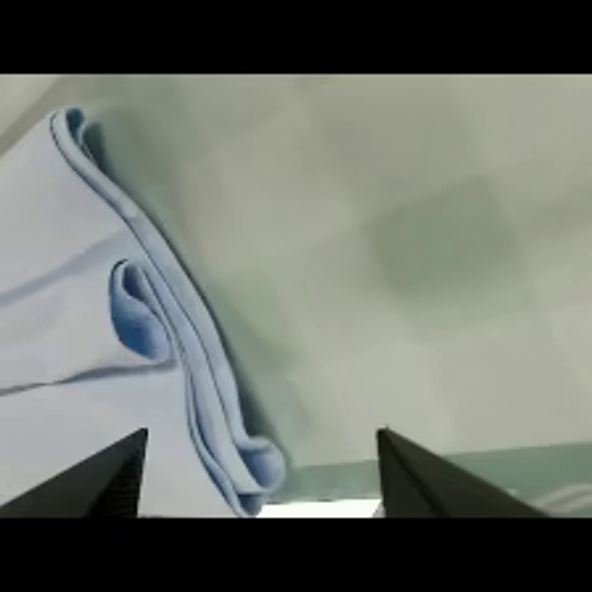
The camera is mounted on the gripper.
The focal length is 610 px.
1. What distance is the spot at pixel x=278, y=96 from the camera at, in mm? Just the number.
196
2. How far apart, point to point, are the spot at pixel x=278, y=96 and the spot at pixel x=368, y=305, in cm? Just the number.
7.6
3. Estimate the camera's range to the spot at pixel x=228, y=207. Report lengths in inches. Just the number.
8.9
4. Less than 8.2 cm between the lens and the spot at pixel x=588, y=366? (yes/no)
no
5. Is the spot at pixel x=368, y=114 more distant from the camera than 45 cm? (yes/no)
no
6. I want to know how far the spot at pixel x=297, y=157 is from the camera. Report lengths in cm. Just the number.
20.2
